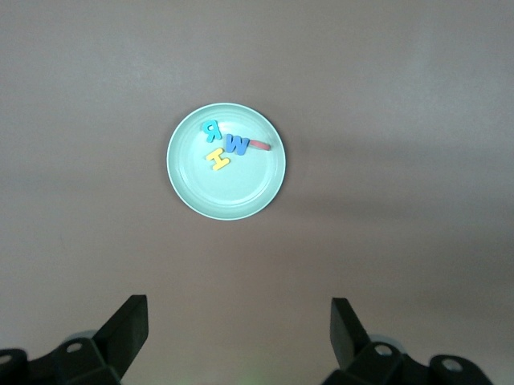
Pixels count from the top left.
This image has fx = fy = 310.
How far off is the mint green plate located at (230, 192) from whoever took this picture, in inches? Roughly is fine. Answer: 22 in
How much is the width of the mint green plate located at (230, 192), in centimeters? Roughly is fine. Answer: 20 cm
